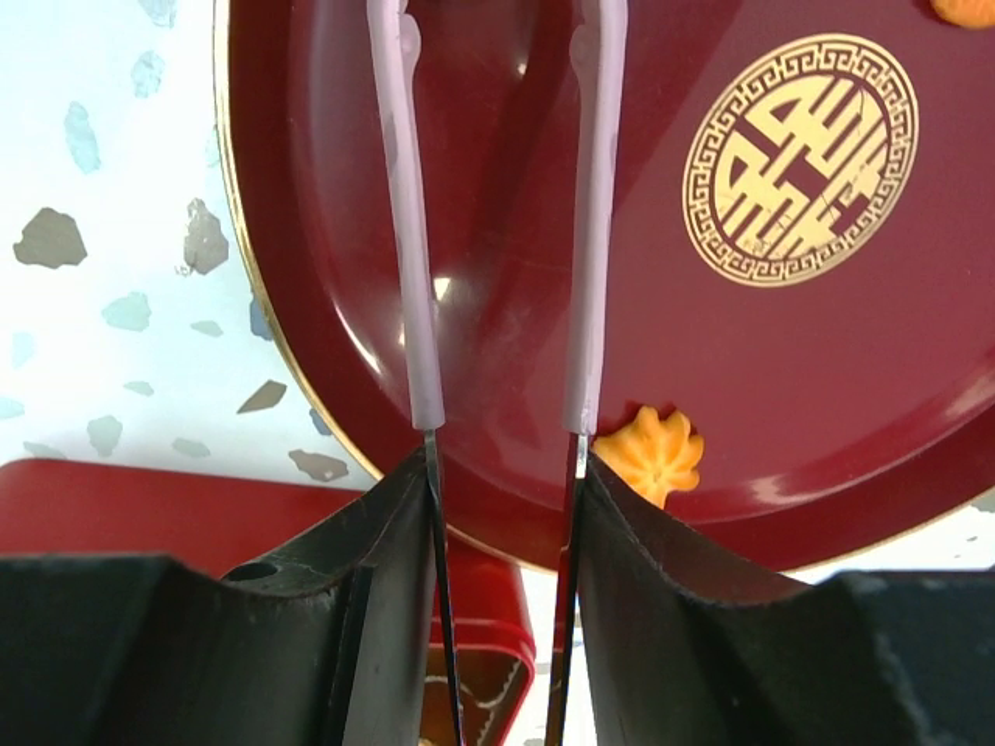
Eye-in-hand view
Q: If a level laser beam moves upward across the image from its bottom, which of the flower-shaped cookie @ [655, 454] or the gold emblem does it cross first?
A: the flower-shaped cookie
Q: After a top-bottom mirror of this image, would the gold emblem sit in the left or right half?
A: right
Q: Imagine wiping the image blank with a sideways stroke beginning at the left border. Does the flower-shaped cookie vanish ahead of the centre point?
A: no
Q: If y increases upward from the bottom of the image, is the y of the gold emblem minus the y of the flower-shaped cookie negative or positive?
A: positive
